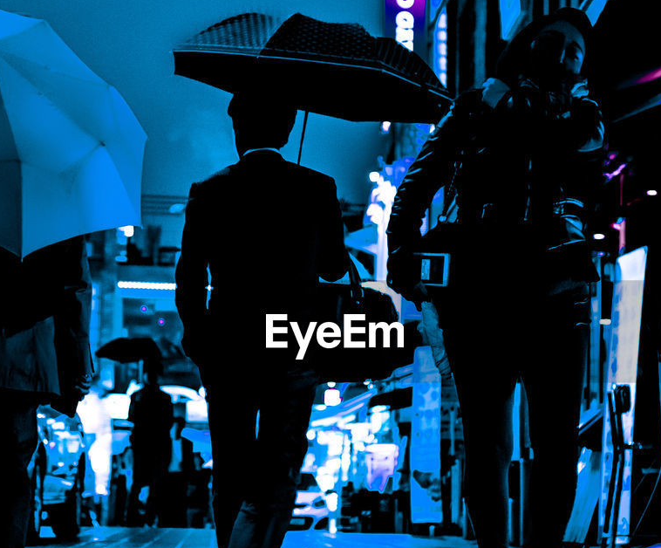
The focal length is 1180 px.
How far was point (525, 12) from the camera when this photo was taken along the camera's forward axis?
14.5m

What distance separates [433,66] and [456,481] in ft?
37.4

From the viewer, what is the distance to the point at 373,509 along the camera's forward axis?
72.6 ft

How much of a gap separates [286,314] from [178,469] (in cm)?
1480

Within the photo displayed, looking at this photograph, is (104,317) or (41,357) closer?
(41,357)

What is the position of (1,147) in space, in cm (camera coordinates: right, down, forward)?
(-103, -40, 380)

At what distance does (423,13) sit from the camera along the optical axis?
28614mm

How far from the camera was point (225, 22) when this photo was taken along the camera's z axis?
566cm

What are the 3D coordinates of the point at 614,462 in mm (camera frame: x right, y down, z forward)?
(2120, 1403, 8653)

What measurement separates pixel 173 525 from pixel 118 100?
1420 centimetres

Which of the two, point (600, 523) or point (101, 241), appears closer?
point (600, 523)

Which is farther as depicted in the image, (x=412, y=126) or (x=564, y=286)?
(x=412, y=126)

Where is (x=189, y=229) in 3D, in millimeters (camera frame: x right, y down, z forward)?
(-519, -165, 4410)

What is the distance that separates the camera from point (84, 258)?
13.5ft

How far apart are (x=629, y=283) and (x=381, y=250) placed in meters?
14.2

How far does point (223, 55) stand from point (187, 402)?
3206 centimetres

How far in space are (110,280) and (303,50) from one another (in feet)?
165

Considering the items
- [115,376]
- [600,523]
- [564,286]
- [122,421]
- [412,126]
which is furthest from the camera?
[115,376]

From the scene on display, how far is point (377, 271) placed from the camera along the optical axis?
25736 millimetres

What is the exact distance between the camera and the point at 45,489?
11814mm

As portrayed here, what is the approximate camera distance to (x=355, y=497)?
23695 millimetres

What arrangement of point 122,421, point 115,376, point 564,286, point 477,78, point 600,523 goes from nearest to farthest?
point 564,286 → point 600,523 → point 477,78 → point 122,421 → point 115,376

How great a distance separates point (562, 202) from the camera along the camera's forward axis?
387cm
